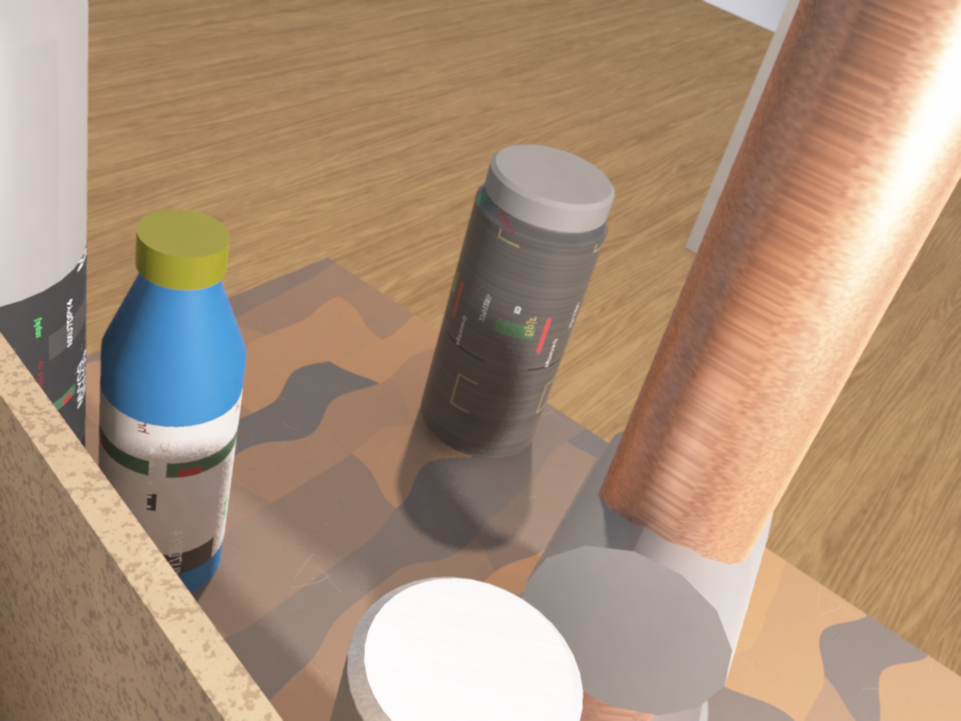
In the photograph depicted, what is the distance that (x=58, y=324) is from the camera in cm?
31.7

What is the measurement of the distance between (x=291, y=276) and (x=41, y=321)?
0.31 metres

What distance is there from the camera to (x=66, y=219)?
0.30 m

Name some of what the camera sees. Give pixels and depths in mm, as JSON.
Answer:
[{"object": "jar", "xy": [515, 298], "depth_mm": 460}]

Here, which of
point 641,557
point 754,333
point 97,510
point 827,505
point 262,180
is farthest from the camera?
point 262,180

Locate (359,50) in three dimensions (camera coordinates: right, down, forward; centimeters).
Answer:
(-37.5, -96.4, 312.5)

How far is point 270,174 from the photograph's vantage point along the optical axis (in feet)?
7.79

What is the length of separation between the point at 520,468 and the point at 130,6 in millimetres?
2874

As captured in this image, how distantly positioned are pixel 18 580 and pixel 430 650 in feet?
0.38

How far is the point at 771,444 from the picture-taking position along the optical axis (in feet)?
0.94

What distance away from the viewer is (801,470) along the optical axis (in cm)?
195.0

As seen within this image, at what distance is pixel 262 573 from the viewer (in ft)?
1.42

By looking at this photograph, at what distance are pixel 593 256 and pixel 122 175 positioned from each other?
1977 millimetres

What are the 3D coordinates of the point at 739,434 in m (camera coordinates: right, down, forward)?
(0.074, 0.021, 0.286)

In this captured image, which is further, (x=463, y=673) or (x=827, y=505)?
(x=827, y=505)

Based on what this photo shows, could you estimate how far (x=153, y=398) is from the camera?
0.35m

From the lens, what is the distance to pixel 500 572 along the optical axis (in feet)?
1.53

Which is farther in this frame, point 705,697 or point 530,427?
point 530,427
